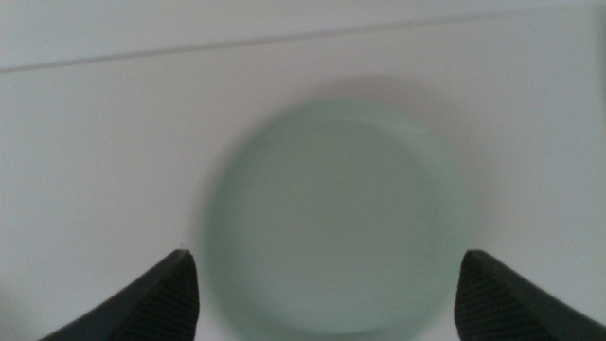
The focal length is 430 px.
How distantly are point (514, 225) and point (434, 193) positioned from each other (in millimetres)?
57

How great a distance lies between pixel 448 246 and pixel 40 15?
317 millimetres

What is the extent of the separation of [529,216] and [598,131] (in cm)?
7.9

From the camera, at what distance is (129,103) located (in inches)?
13.56

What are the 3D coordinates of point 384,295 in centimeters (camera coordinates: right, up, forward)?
(6.0, -8.3, 29.1)

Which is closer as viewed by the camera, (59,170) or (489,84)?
(489,84)

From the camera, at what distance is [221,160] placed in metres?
0.324

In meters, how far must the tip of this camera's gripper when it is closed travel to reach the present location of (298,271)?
0.186

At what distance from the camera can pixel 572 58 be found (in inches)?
12.32

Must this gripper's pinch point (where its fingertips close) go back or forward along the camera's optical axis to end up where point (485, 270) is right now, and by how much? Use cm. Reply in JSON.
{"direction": "back", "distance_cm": 1.7}

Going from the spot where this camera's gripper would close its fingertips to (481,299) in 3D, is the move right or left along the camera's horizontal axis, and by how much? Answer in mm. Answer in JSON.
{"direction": "right", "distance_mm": 37}

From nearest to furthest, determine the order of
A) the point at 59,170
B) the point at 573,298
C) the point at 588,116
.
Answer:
the point at 573,298
the point at 588,116
the point at 59,170

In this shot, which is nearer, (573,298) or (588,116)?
(573,298)

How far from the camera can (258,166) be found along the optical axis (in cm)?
31.9

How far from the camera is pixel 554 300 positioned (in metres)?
0.089

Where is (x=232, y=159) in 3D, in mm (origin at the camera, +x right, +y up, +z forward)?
(-48, 10, 322)

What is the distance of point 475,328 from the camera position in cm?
10.6

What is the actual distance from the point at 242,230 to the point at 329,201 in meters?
0.066

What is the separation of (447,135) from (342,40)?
109 millimetres

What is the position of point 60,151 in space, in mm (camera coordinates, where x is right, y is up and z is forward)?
(-188, 17, 343)

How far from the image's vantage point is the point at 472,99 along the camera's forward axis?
31.4 cm

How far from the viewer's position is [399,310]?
288 millimetres

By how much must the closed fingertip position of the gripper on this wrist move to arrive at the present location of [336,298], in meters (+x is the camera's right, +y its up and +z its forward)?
(0.020, -0.054, 0.175)

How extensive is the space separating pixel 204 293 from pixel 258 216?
0.066m

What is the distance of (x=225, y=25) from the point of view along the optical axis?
328 millimetres

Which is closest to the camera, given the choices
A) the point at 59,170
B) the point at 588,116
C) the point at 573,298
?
the point at 573,298
